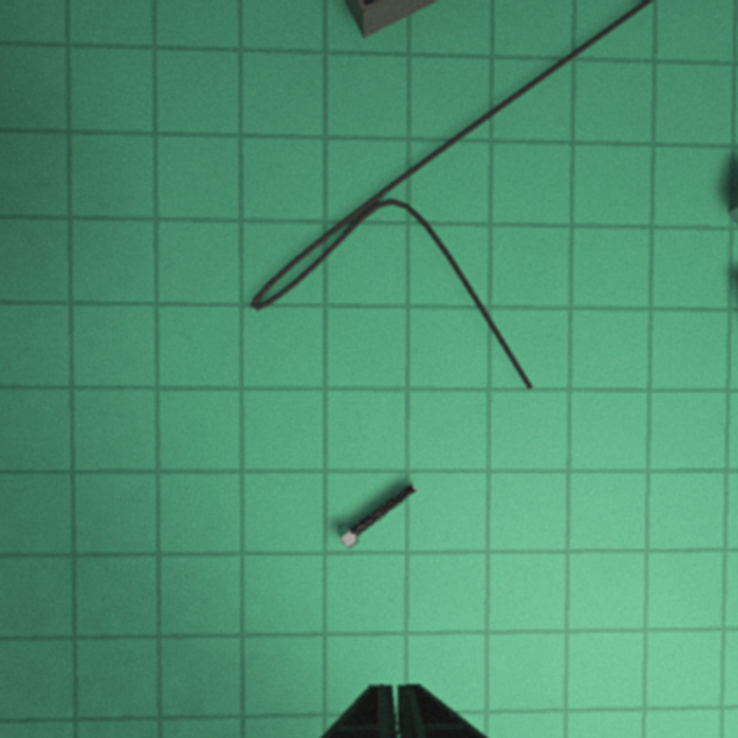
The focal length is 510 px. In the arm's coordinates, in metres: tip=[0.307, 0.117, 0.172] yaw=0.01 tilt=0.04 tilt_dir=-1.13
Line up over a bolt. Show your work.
Bolt: at (370, 519)
Where the gripper would land: (368, 503)
Gap right in the image ≈ 0.001 m
Gap up in the image ≈ -0.009 m
Image right, in the arm's axes = (cos(yaw), sin(yaw)) = (cos(0.01), sin(0.01)) = (1.000, 0.010)
Image up, in the arm's axes = (-sin(yaw), cos(yaw)) = (-0.010, 1.000)
Move = gap right · image right + gap up · image up = 0.001 · (1.000, 0.010) + (-0.009) · (-0.010, 1.000) = (0.001, -0.009) m
Target = tip + move = (0.307, 0.117) + (0.001, -0.009) = (0.308, 0.108) m
Distance to move = √(0.001² + (-0.009)²) = 0.009 m
Already lined up (within 0.02 m)? 0.009 < 0.02, so yes
